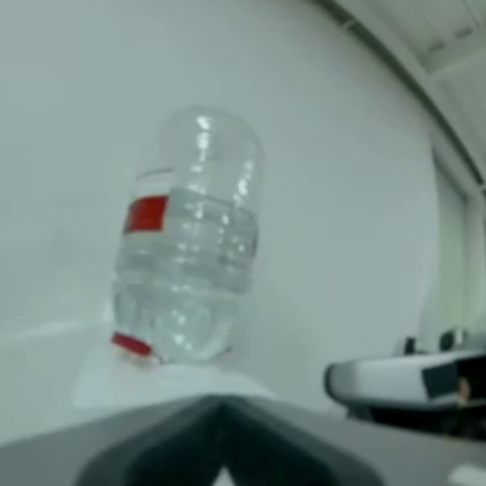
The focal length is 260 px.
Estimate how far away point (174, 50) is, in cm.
69.8
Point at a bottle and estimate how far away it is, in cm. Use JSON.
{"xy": [189, 232], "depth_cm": 38.4}
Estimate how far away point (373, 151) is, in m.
1.115
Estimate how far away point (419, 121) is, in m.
1.499
